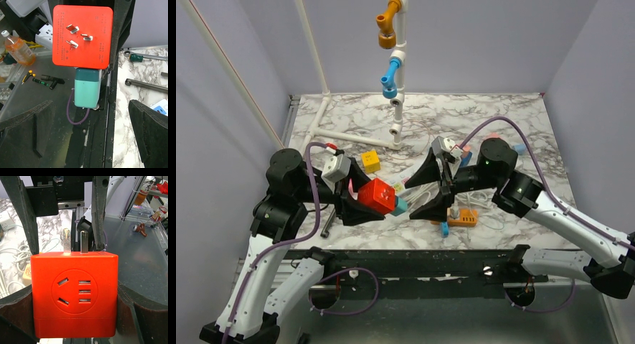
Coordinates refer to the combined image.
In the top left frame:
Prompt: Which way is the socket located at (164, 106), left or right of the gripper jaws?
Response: Right

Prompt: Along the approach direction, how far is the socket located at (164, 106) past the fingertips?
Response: 14.9 cm

